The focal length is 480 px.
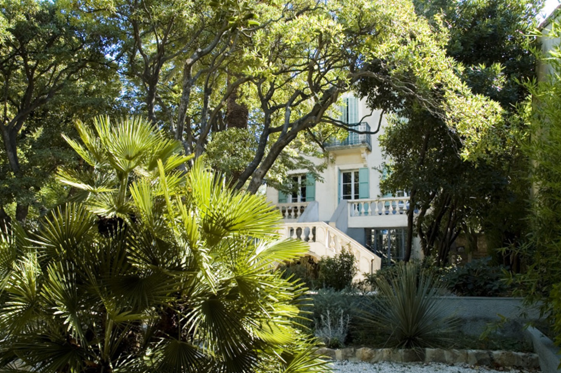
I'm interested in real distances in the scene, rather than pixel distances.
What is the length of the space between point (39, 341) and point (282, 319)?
5.58 ft

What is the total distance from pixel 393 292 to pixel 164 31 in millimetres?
7613

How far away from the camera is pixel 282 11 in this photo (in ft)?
38.6

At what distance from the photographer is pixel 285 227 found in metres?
16.8

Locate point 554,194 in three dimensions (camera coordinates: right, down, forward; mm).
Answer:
(2563, 80, 4506)

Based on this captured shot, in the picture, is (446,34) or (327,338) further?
(446,34)

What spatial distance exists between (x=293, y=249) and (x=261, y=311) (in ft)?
1.92

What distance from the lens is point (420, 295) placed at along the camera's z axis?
685 centimetres

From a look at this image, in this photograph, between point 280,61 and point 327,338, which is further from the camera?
point 280,61

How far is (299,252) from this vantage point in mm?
3821

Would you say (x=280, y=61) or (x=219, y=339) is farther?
(x=280, y=61)

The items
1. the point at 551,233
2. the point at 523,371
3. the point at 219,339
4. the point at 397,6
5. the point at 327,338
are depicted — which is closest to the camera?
the point at 219,339

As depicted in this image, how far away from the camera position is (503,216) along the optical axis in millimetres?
10919

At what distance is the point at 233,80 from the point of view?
14.5 metres

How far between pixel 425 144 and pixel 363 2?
3.64 m

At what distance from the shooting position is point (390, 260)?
18.1m

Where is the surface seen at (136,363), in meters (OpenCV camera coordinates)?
(-0.99, 1.21, 3.28)

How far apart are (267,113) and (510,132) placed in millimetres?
5545

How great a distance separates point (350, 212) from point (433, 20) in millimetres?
10038

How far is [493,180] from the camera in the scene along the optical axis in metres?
10.0

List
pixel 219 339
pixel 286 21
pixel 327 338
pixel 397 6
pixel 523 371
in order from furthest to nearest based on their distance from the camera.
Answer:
pixel 286 21 → pixel 397 6 → pixel 327 338 → pixel 523 371 → pixel 219 339

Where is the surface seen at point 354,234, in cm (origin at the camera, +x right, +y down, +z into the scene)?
(302, 198, 1974)

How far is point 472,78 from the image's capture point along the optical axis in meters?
10.6
